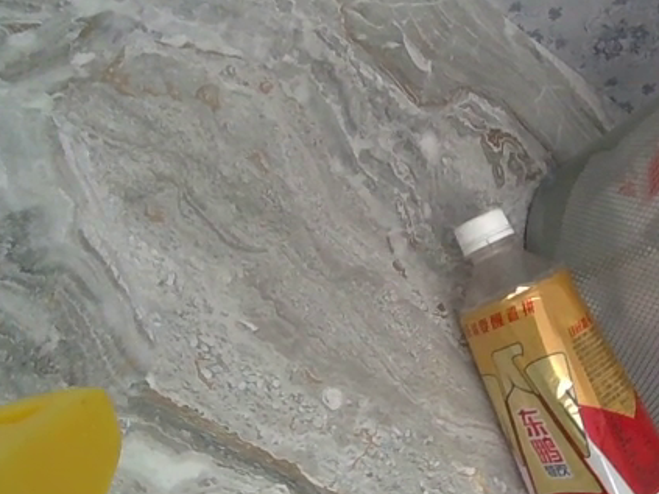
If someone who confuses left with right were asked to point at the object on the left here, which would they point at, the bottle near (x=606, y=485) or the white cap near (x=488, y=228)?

The bottle.

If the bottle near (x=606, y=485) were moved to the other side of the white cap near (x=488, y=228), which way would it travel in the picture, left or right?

Left.

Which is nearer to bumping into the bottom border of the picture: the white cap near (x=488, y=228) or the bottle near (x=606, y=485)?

The bottle.

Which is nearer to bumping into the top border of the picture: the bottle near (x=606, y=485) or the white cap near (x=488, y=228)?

The white cap.

